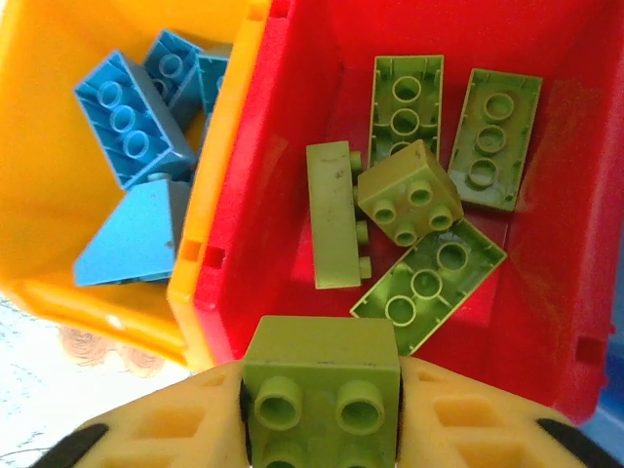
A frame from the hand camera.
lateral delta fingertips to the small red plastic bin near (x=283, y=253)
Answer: left 1.5 cm
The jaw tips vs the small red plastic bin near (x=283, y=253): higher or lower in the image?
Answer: lower
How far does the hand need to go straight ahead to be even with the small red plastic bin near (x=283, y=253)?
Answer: 8.5 cm
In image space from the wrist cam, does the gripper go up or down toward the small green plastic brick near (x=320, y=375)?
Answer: up
